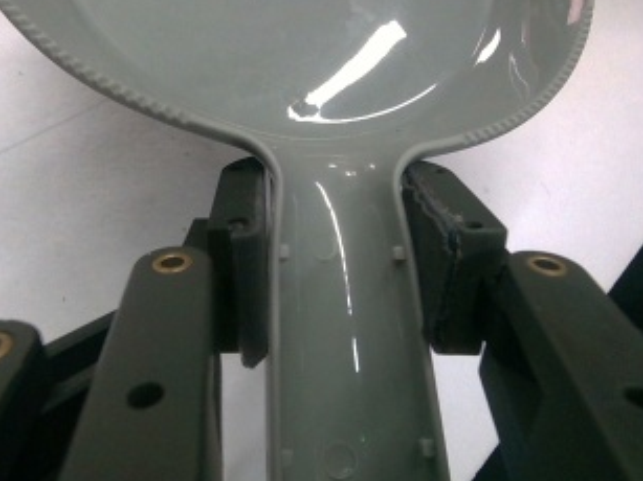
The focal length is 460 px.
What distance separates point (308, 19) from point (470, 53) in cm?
5.0

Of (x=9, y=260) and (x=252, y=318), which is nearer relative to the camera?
(x=252, y=318)

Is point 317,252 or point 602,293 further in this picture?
point 317,252

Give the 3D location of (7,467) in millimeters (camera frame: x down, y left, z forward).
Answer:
(26, 36, 50)

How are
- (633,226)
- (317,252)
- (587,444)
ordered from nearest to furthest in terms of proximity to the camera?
(587,444) → (317,252) → (633,226)

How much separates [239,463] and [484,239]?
106 mm

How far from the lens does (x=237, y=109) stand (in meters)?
0.122

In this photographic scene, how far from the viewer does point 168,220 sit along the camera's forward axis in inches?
6.61

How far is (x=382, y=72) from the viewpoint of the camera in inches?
5.26

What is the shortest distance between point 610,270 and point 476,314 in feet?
0.507

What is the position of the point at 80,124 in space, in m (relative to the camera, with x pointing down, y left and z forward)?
(-0.046, 0.096, 0.176)

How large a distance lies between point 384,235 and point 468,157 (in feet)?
0.438

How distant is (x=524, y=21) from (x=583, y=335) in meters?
0.116

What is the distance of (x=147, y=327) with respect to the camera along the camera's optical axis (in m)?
0.062

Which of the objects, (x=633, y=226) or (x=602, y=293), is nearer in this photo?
(x=602, y=293)

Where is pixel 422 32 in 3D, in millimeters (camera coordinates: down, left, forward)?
(-64, -31, 140)

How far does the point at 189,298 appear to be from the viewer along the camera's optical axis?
0.068 meters

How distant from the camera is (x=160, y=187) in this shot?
173 mm

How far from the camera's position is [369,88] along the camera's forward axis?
0.131m

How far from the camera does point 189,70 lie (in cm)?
12.3

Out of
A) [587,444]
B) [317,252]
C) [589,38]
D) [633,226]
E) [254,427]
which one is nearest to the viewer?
[587,444]

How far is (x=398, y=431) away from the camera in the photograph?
0.259 feet

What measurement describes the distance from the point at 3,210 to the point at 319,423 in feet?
0.468
